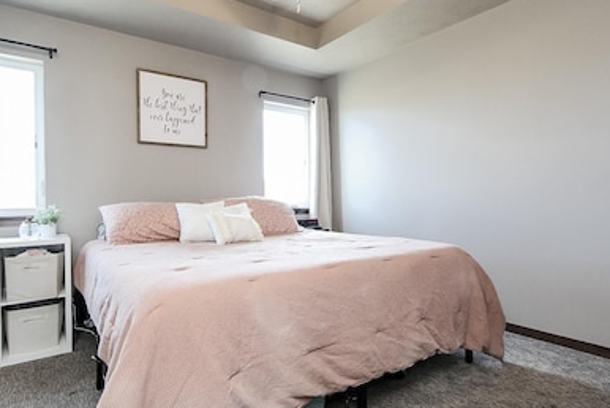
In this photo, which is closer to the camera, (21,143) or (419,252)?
(419,252)

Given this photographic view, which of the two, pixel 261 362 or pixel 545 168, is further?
pixel 545 168

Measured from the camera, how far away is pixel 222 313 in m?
1.29

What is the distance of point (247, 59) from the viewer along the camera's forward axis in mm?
3688

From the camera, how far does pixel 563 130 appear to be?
2.67 meters

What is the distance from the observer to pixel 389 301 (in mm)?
1853

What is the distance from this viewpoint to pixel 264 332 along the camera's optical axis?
4.56ft

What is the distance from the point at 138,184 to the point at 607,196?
344 centimetres

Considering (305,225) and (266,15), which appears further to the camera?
(305,225)

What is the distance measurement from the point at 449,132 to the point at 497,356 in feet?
6.02

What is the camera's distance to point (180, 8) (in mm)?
2636

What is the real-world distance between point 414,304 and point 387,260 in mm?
276

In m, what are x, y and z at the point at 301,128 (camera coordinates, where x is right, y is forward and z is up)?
(-0.07, 4.34, 0.89)

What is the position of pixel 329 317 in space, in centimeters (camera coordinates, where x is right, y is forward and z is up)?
(10, 161, -49)

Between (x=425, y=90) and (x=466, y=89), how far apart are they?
0.38 metres

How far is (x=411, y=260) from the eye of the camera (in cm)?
202

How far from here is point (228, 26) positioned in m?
2.93

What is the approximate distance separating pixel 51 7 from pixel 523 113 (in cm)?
357

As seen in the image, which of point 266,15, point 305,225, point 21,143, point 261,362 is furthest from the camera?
point 305,225

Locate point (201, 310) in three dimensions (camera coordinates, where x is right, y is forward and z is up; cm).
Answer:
(-37, 125, -37)

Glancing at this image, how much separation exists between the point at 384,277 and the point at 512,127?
6.02ft

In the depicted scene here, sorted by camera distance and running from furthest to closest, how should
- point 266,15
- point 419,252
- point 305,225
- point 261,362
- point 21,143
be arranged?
point 305,225
point 266,15
point 21,143
point 419,252
point 261,362

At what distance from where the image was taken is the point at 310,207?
13.9 feet
